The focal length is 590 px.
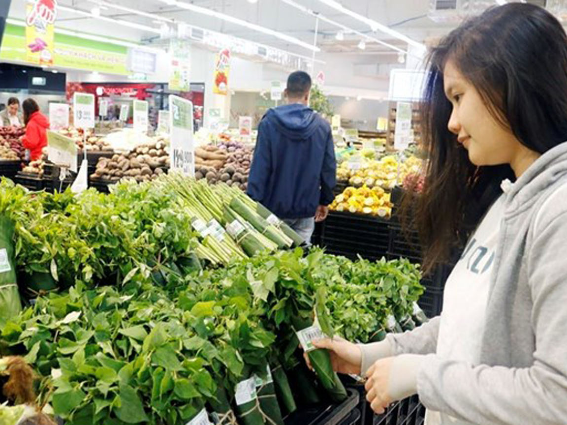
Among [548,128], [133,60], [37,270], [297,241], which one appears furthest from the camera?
[133,60]

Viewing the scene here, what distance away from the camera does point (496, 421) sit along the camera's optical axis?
1017mm

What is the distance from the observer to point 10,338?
4.12 ft

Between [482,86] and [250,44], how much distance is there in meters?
15.1

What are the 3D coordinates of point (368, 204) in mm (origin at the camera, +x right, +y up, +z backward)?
(691, 62, -4789)

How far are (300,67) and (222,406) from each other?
1854 cm

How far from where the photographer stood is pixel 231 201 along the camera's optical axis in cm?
267

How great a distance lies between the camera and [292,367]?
1499 mm

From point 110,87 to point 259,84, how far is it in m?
6.36

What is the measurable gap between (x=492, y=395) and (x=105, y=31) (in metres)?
20.0

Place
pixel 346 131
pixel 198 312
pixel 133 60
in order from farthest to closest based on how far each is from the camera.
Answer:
pixel 133 60
pixel 346 131
pixel 198 312

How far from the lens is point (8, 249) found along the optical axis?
1.49 metres

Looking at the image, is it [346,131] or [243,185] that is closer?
[243,185]

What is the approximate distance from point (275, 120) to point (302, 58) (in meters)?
15.6

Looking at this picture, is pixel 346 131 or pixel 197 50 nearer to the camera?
pixel 346 131

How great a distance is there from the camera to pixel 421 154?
1.54 meters

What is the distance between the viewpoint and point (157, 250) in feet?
6.09

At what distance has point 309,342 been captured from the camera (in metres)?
1.41

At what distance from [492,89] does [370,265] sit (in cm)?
102

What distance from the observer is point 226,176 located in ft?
19.0

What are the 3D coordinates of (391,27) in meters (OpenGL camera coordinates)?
(3.05, 5.25, -16.76)

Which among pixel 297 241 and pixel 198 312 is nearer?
pixel 198 312

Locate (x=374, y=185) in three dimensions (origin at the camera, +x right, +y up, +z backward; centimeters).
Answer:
(84, 25, -548)
